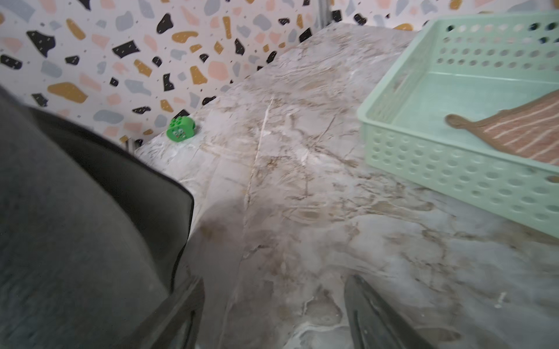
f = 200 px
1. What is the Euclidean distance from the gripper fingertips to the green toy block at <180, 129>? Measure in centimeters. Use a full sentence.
The green toy block at <180, 129> sits 44 centimeters from the gripper's fingertips.
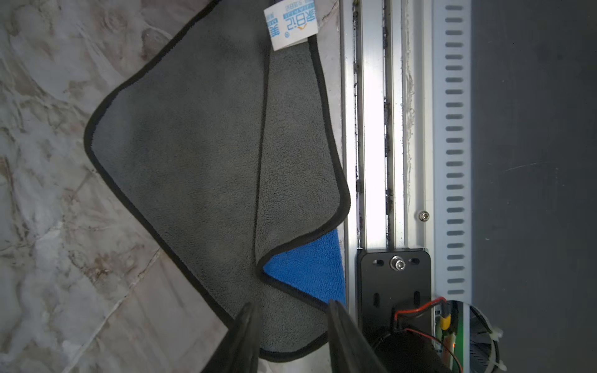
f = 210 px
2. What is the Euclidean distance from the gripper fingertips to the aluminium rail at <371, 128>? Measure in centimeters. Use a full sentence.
The aluminium rail at <371, 128> sits 17 centimeters from the gripper's fingertips.
